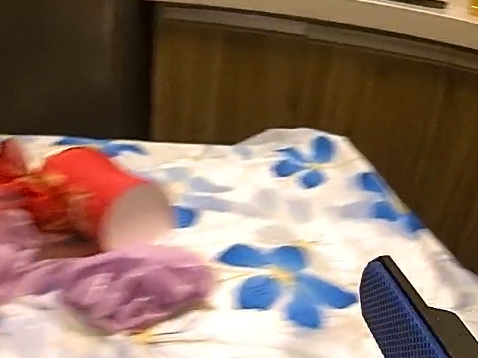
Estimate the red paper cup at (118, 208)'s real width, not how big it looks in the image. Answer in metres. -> Best guess: 0.047 metres.
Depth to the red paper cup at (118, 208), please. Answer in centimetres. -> Roughly 27.0 centimetres.
